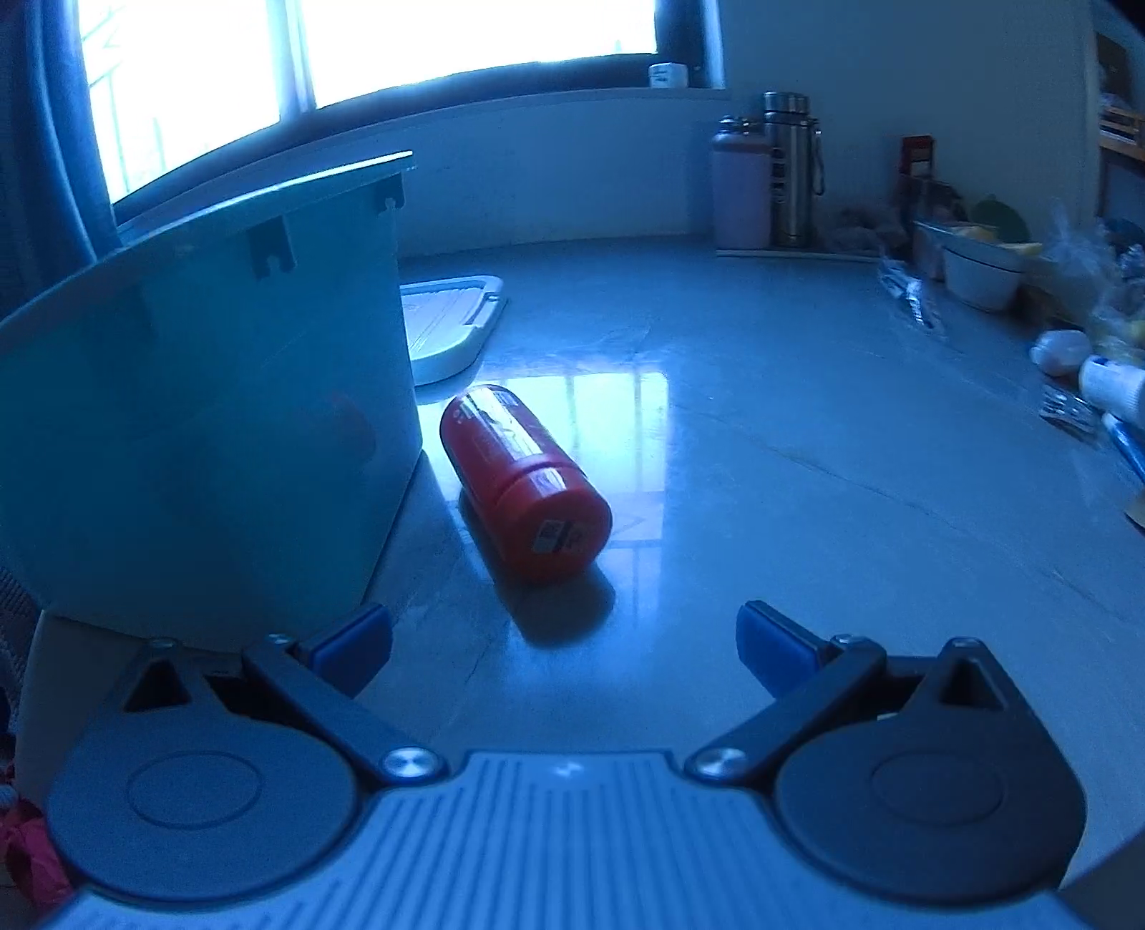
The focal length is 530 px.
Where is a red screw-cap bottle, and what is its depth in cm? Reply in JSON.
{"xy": [527, 487], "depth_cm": 20.7}
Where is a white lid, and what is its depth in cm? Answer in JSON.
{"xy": [451, 330], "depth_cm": 43.6}
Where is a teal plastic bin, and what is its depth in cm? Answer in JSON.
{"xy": [215, 430], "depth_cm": 12.3}
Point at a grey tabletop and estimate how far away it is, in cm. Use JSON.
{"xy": [824, 458], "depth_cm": 28.0}
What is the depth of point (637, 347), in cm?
41.9
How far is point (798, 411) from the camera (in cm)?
32.1
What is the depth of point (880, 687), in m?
0.073
